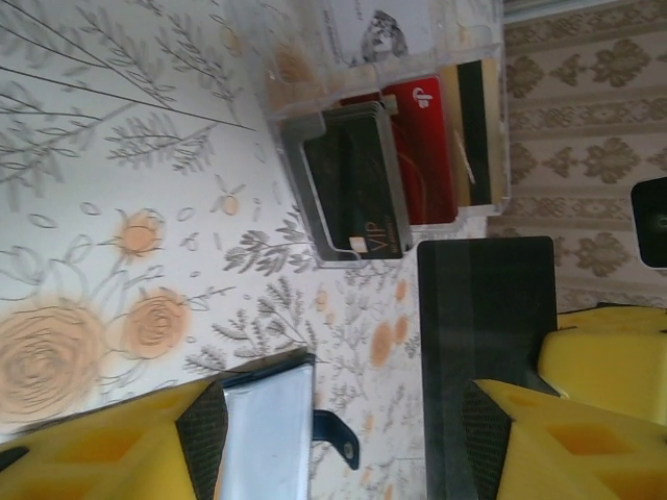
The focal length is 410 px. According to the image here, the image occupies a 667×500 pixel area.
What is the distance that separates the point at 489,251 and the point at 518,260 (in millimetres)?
11

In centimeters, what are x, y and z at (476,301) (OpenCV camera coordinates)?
(4.5, 1.6, 13.0)

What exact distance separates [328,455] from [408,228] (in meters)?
0.178

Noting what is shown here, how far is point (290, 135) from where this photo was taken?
0.713ft

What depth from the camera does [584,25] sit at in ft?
2.019

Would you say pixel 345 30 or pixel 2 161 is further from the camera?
pixel 345 30

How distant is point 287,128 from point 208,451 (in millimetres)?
171

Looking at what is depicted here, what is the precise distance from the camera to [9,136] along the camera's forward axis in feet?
0.402

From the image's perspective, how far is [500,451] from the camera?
7.4cm

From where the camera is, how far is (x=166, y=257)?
0.559 ft

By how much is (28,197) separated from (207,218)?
7.1cm

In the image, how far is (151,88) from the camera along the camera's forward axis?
0.159 m

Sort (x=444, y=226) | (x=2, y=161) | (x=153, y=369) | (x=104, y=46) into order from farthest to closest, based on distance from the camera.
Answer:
(x=444, y=226), (x=153, y=369), (x=104, y=46), (x=2, y=161)

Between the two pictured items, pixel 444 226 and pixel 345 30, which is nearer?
pixel 345 30

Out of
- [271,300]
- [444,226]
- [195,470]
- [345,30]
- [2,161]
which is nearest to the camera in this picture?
[195,470]

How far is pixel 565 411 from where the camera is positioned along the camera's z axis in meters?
0.071

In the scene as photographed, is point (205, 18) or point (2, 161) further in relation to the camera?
point (205, 18)

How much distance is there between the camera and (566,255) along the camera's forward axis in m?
0.635

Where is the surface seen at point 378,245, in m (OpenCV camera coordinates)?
(0.024, -0.003, 0.239)

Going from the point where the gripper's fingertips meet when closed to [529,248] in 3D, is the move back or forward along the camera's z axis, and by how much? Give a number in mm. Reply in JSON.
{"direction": "forward", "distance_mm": 40}

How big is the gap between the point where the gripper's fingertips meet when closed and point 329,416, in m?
0.186

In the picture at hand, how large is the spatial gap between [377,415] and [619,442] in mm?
317

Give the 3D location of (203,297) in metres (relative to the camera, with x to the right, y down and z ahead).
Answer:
(-0.062, 0.022, 0.189)

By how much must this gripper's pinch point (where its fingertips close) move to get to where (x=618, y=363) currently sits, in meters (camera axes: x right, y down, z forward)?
(0.085, 0.000, 0.030)

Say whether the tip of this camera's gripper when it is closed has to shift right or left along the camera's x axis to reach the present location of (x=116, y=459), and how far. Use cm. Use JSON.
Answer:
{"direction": "left", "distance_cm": 3.5}

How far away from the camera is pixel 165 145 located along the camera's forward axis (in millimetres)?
166
